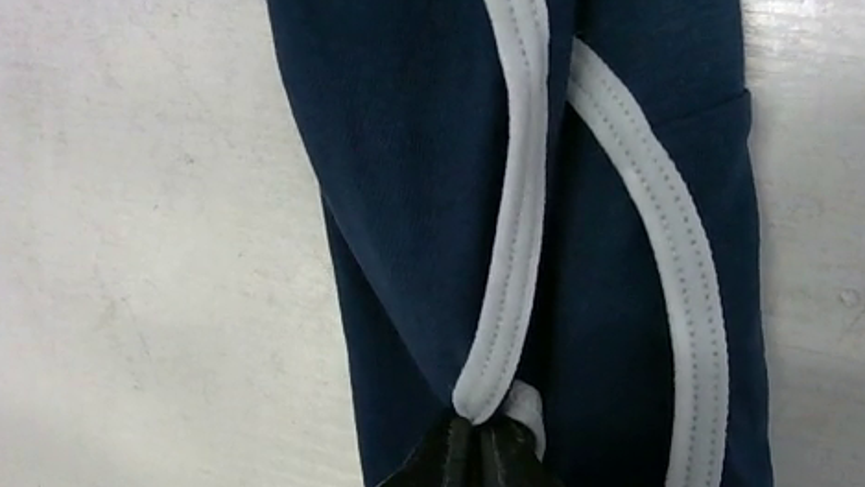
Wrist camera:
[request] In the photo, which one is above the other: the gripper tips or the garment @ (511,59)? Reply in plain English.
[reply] In the photo, the garment @ (511,59) is above the gripper tips.
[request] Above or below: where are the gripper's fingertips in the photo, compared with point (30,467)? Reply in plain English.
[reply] The gripper's fingertips appear above point (30,467) in the photo.
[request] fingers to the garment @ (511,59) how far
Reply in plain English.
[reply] 7.0 centimeters, roughly.
